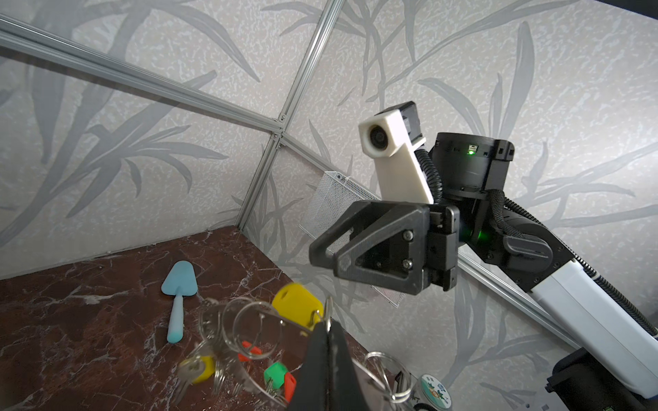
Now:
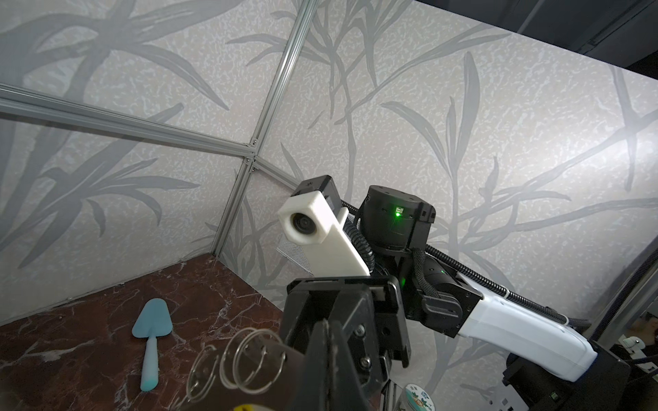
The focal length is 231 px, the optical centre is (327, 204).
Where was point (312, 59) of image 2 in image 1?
[347, 31]
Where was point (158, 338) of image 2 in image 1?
[184, 297]
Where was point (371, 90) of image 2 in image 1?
[408, 65]
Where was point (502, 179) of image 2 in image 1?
[550, 168]
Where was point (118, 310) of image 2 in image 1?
[150, 267]
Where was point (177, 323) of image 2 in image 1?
[202, 286]
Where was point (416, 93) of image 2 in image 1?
[459, 69]
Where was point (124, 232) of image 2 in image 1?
[157, 195]
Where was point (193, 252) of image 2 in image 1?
[219, 223]
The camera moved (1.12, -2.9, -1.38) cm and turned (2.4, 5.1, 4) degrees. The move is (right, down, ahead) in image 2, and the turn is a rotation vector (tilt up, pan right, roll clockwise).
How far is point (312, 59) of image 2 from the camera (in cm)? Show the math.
Same point in image 1: (347, 31)
Lens distortion: small, but non-square pixels can throw off triangulation
Estimated depth ~ 73.0 cm
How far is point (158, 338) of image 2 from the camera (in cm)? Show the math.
Same point in image 1: (184, 297)
Lens distortion: small, but non-square pixels can throw off triangulation
Estimated depth ~ 51.0 cm
